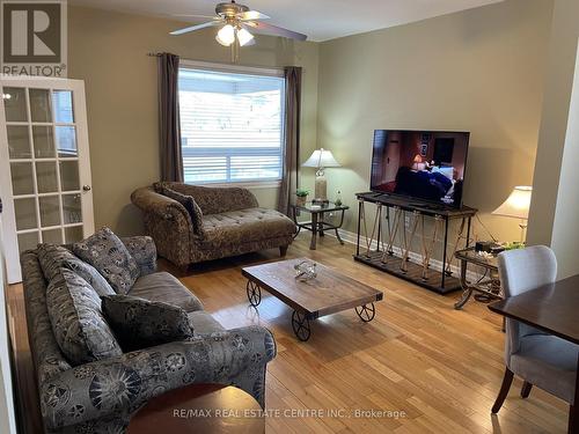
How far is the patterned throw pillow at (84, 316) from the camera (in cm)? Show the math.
Opposite edges: (59, 268), (97, 360)
Real span ≈ 38.0 cm
Apparent span = √((97 − 59)² + (360 − 268)²) = 100 px
Focal length ≈ 430 px
Distance from the camera = focal length × real span / apparent span = 430 × 38.0 / 100 = 163.4 cm
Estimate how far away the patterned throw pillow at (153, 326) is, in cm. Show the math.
Opposite edges: (106, 321), (190, 321)
Real span ≈ 34.6 cm
Apparent span = 190 − 106 = 84 px
Distance from the camera = focal length × real span / apparent span = 430 × 34.6 / 84 = 177.1 cm
